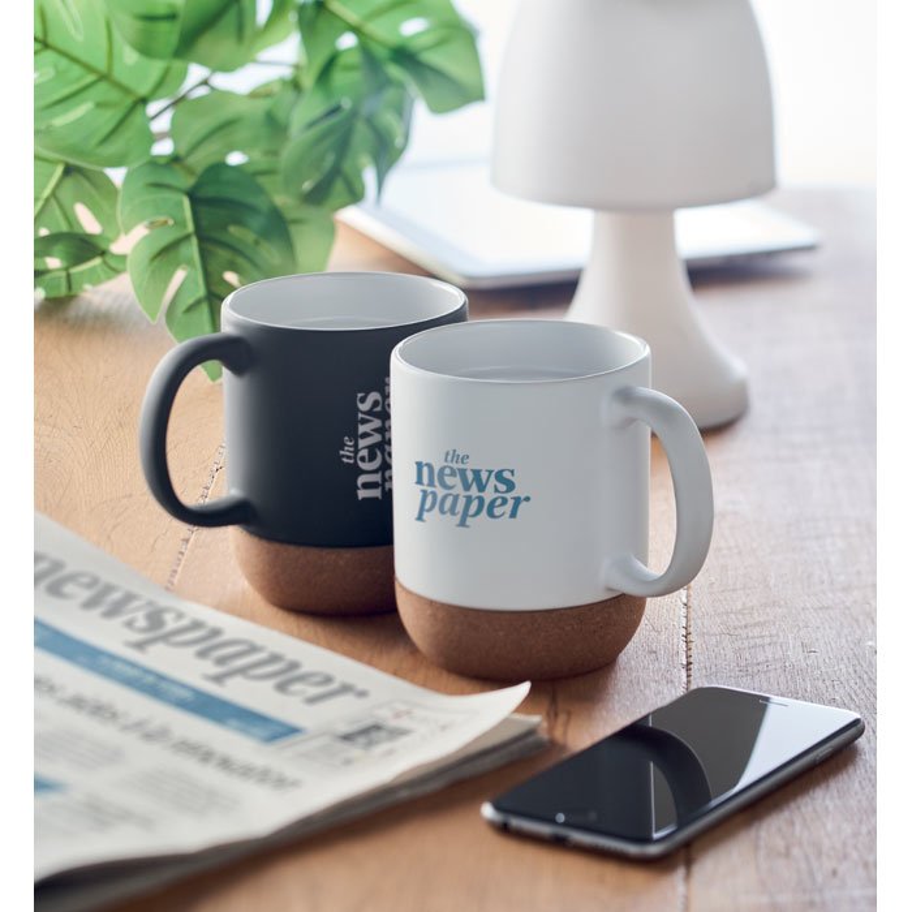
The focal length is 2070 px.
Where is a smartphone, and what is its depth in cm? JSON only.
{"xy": [675, 770], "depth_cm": 61.8}
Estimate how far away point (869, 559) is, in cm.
79.8
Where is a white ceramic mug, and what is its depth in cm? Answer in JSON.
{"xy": [534, 494], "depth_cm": 64.9}
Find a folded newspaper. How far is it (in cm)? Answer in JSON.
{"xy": [211, 732], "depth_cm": 62.2}
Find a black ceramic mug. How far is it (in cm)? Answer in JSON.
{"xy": [304, 429], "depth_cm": 70.7}
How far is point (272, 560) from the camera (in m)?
0.72
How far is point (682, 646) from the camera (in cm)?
71.4
